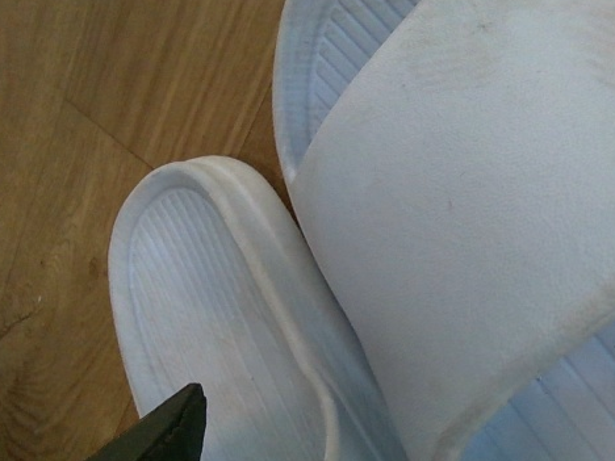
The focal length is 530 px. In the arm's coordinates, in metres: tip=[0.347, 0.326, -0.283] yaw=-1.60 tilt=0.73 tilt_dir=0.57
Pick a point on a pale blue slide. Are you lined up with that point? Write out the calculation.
Pale blue slide: pixel (356, 43)
Going straight down, the gripper lands at: (422, 403)
Gap right in the picture ≈ -0.030 m
Gap up in the picture ≈ 0.090 m
Picture right, in the arm's axes = (cos(yaw), sin(yaw)) = (cos(-1.60), sin(-1.60)) = (-0.029, -1.000)
Picture up, in the arm's axes = (-sin(yaw), cos(yaw)) = (1.000, -0.029)
Move = gap right * picture right + gap up * picture up = -0.030 * (-0.029, -1.000) + 0.090 * (1.000, -0.029) = (0.091, 0.027) m
New position = tip + move = (0.347, 0.326) + (0.091, 0.027) = (0.438, 0.353) m
Length of the move = sqrt(0.091^2 + 0.027^2) = 0.095 m
Lined up (within 0.02 m)? 0.095 >= 0.02, so no
